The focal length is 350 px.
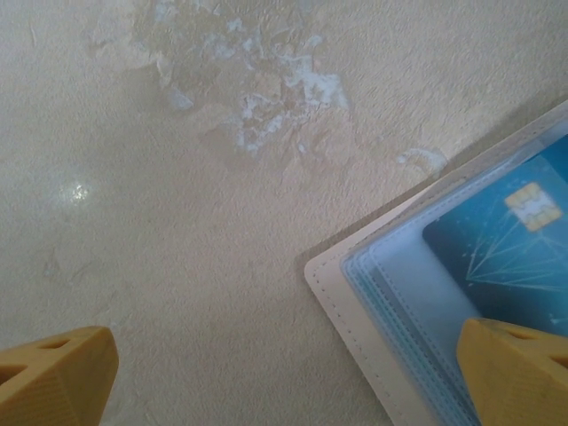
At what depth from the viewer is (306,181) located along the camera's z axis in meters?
0.12

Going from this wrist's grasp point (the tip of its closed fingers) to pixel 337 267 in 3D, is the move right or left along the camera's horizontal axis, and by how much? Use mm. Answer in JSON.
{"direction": "right", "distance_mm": 18}

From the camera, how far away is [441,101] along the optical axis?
11.3 cm

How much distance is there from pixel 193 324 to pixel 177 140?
68 millimetres

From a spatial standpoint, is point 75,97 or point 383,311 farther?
point 75,97

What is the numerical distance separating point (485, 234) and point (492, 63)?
0.06 metres

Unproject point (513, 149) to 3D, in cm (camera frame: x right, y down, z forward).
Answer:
(7.2, -1.9, 10.5)

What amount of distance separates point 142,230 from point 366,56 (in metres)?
0.10

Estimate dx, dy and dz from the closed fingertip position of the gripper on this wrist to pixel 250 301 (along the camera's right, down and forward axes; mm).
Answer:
(-11, -3, 25)

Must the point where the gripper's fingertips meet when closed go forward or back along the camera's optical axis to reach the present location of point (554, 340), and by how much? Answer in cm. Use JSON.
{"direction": "back", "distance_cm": 1.8}

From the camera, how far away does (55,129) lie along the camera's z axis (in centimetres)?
14.2

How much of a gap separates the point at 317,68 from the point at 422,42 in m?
0.04

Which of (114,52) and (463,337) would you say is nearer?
(463,337)

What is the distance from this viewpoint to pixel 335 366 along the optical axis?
111mm

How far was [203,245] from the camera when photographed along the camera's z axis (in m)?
0.12

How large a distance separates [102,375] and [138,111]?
95 millimetres

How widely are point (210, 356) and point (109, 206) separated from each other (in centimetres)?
6.9

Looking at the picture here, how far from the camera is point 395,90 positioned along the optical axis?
116mm

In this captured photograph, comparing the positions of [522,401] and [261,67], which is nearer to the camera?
[522,401]

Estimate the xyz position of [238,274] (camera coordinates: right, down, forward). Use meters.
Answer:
(-0.015, 0.022, 0.121)

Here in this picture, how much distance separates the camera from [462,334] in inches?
3.64

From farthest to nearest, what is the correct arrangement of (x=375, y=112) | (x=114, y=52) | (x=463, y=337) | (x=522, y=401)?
1. (x=114, y=52)
2. (x=375, y=112)
3. (x=463, y=337)
4. (x=522, y=401)

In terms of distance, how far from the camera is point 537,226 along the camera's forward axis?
99 millimetres

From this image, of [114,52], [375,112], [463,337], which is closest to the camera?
[463,337]

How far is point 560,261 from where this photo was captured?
9.6 cm

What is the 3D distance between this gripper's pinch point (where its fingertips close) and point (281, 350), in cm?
2.5

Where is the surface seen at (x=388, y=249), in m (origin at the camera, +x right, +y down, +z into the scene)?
(0.034, 0.012, 0.110)
